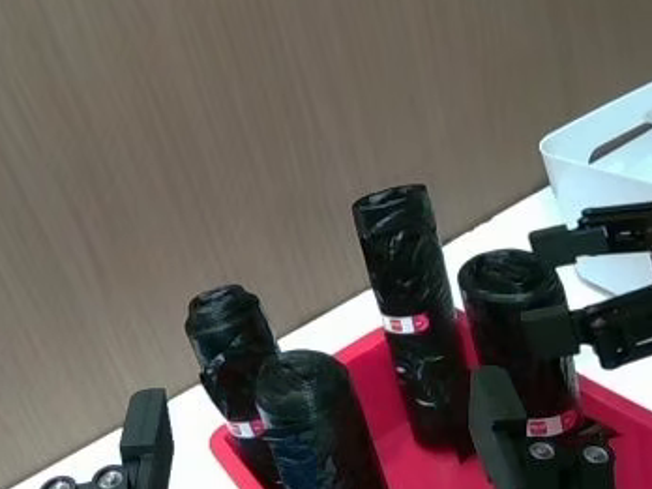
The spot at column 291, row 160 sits sixty-one centimetres from the camera.
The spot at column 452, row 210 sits seventy-one centimetres from the camera.
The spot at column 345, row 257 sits sixty-six centimetres from the camera.
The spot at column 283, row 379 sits thirty-one centimetres from the camera.
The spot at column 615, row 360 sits twenty-seven centimetres from the camera.
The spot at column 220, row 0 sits fifty-four centimetres from the camera.
